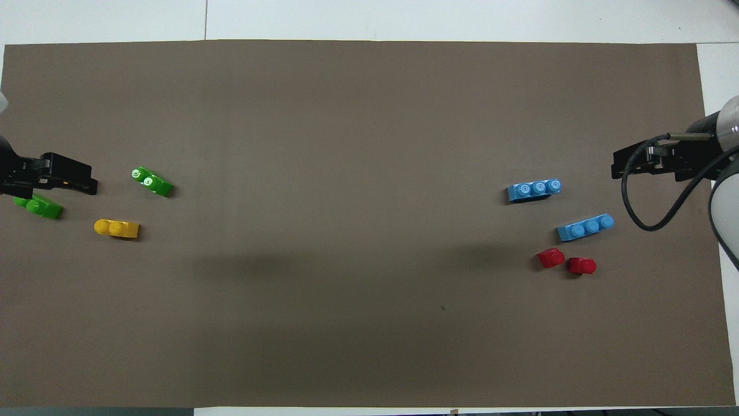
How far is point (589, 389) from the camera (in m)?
0.814
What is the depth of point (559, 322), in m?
0.836
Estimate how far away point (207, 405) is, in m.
0.809
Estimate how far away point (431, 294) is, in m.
0.839
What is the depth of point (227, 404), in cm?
81.1
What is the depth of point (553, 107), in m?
0.884
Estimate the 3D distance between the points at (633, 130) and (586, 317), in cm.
42.4
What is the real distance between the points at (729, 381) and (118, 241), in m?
1.308
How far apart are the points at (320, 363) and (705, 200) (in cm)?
89.3
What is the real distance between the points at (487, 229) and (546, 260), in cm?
13.6
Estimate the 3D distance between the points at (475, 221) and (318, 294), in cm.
37.1
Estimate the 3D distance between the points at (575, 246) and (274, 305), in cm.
65.4
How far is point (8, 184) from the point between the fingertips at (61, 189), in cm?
9.5
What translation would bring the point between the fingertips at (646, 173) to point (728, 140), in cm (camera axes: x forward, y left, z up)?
-17.7, 4.4, 1.7
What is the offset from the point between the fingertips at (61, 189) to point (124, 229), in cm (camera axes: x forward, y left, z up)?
26.5, 7.6, -6.8
